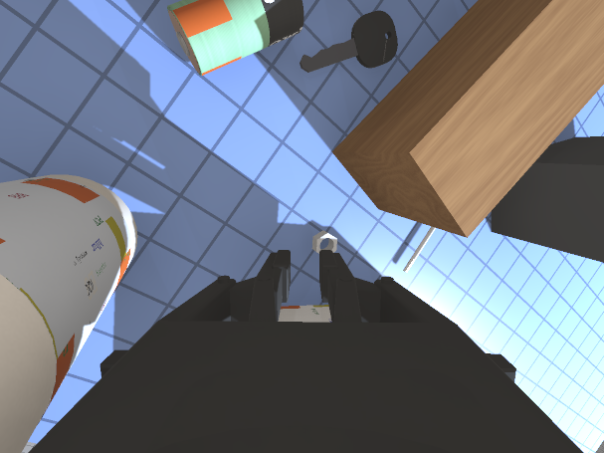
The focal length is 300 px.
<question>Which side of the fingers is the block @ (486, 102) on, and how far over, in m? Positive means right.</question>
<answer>+0.069</answer>
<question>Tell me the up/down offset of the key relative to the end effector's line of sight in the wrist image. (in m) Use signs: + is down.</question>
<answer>-0.115</answer>
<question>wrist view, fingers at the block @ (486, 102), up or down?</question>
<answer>up</answer>
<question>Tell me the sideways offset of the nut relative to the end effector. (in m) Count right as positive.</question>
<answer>+0.008</answer>
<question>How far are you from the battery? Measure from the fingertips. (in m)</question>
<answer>0.113</answer>
